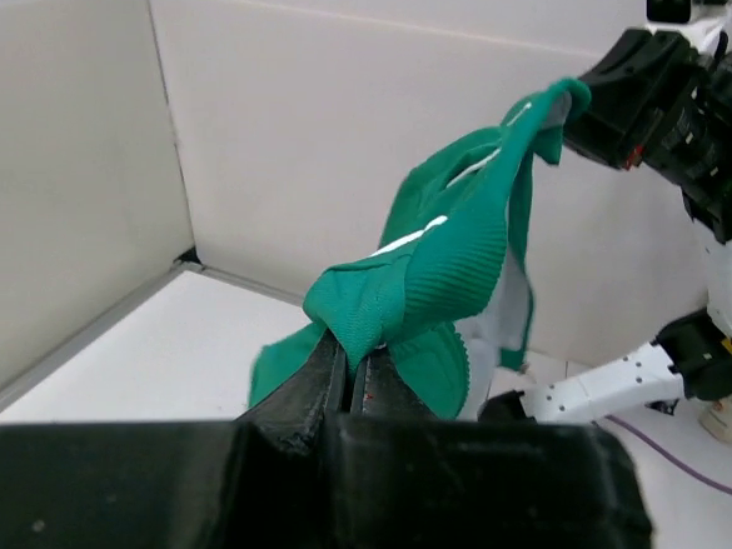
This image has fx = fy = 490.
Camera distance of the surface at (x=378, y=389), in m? 0.095m
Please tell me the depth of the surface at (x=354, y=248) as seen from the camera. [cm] 98.6cm
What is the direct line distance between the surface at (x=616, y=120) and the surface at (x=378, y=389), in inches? 14.3in
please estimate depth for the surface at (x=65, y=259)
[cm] 85.2cm
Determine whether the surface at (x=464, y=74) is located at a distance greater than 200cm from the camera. nope
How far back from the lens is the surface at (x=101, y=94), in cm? 82.6cm
